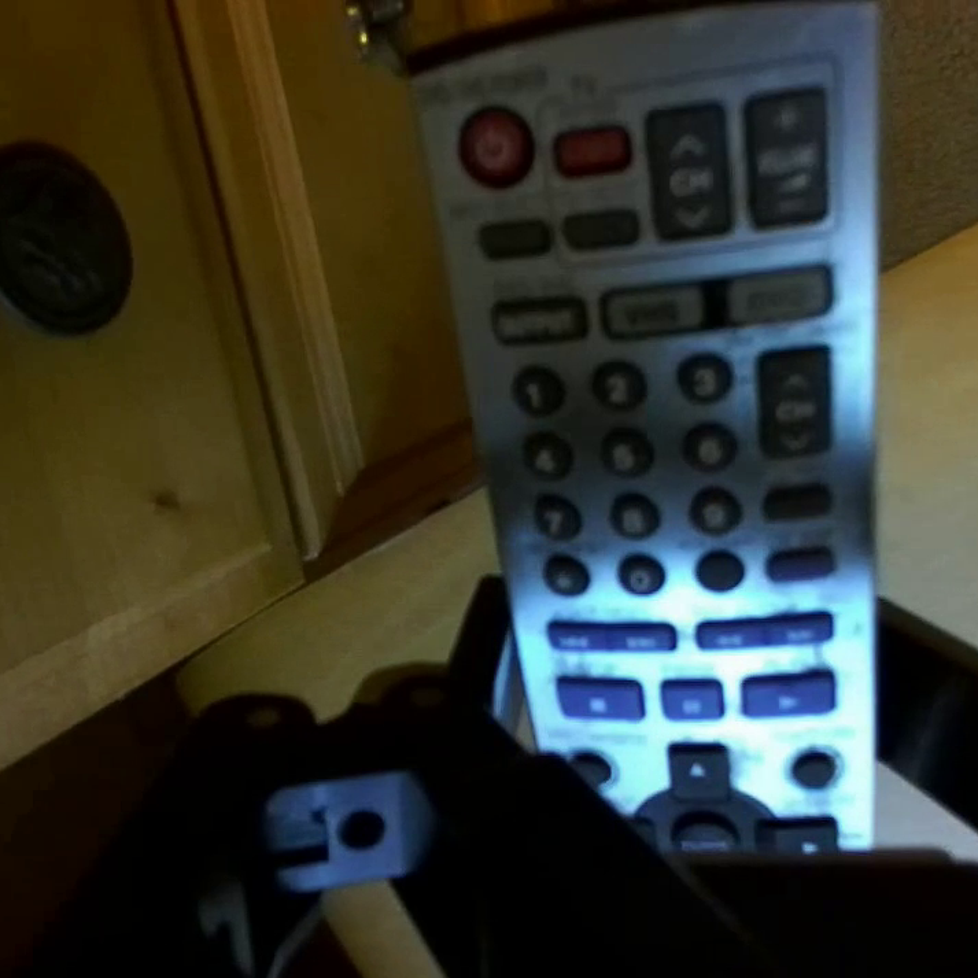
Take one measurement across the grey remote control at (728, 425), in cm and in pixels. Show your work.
True span ≈ 4.9 cm
Edges: (475, 425), (874, 425)
Apparent span = 874 - 475 = 399 px
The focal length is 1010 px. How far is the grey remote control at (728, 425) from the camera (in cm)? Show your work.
Distance = focal length × true span / apparent span = 1010 × 4.9 / 399 = 12.4 cm
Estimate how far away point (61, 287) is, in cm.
17.9
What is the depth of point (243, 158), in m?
0.245
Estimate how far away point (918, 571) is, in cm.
19.9
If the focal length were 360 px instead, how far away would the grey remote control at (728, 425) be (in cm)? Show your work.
Distance = focal length × true span / apparent span = 360 × 4.9 / 399 = 4.4 cm
